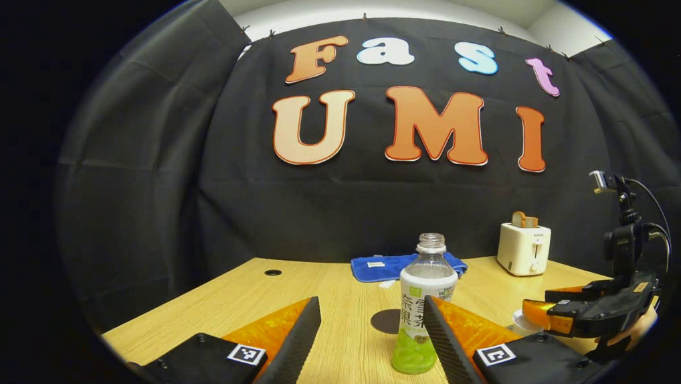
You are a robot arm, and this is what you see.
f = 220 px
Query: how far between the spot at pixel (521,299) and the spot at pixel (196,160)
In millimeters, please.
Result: 1209
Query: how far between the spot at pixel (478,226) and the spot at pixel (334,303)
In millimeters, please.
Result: 577
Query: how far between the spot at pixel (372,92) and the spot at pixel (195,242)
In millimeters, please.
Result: 967
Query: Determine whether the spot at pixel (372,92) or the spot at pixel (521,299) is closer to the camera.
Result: spot at pixel (521,299)
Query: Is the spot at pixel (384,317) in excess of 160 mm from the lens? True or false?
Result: true
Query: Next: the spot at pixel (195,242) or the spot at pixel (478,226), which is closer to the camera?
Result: spot at pixel (478,226)
